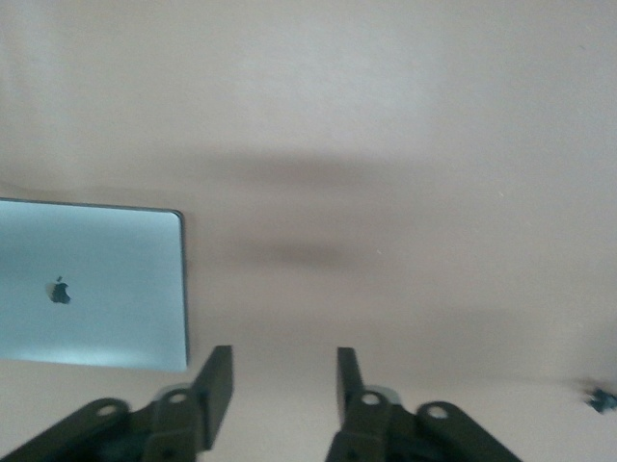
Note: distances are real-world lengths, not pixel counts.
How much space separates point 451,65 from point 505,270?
23.6 cm

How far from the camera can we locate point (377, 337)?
460 mm

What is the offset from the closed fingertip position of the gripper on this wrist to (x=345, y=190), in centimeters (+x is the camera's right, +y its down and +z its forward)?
(4.9, -10.6, 24.4)

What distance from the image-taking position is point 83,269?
0.434 meters

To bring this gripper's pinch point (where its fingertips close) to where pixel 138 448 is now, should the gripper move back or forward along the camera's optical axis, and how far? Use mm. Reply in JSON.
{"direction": "back", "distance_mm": 61}

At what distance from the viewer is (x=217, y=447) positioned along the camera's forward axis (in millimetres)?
518

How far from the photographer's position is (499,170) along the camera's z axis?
1.305ft

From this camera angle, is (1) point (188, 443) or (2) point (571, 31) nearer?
(1) point (188, 443)

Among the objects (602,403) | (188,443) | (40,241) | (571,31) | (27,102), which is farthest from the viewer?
(602,403)

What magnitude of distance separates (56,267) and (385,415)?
0.459 meters

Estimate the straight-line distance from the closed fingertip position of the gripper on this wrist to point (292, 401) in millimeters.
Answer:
368

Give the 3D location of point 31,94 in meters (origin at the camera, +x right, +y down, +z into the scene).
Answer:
(-0.293, -0.144, 0.387)

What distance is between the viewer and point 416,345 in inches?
18.22

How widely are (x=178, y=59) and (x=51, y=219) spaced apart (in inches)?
9.09

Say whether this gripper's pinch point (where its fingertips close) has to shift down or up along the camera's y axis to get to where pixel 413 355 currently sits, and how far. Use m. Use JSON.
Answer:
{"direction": "down", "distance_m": 0.095}

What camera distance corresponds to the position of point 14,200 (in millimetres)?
414

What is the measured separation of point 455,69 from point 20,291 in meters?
0.552

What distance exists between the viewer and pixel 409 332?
458 millimetres

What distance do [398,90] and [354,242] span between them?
167 millimetres

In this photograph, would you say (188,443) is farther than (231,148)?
No

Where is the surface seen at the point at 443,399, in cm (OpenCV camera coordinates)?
(17.4, 22.0, 48.5)

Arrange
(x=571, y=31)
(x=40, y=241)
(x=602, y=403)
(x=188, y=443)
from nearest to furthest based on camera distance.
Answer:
(x=188, y=443), (x=571, y=31), (x=40, y=241), (x=602, y=403)

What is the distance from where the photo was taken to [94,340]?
1.513 feet

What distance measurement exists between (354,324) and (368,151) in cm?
20.8

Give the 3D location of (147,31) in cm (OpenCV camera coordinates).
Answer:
(-16.2, -20.0, 36.6)

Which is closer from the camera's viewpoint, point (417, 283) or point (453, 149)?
point (453, 149)

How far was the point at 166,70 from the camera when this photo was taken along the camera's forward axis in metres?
0.376
